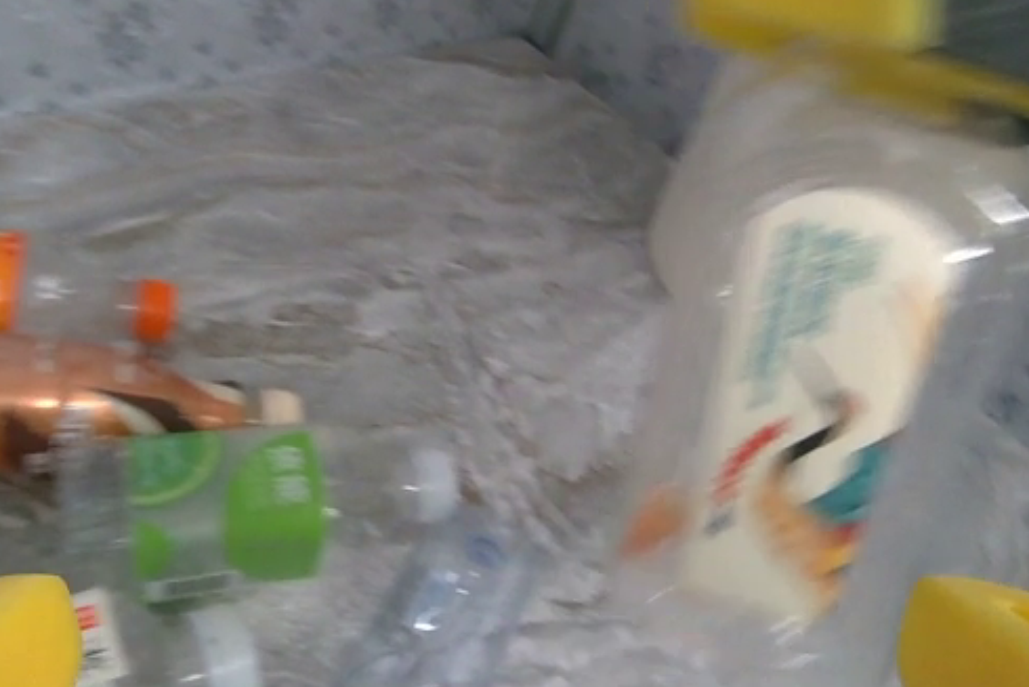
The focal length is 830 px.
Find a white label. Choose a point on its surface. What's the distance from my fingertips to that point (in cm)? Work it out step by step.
Where the fingertips would meet: at (485, 624), depth ≈ 9.3 cm
White label: at (101, 648), depth ≈ 27.1 cm
Ahead = object depth − fingertip depth = 27.1 − 9.3 = 17.8 cm
Right of the fingertips ≈ -12.5 cm
Down from the fingertips ≈ 7.6 cm
Straight-line distance = √(ahead² + right² + down²) = √(17.8² + (-12.5)² + 7.6²) = 23.0 cm
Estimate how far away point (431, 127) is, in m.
0.638
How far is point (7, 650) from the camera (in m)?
0.082
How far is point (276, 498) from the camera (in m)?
0.320
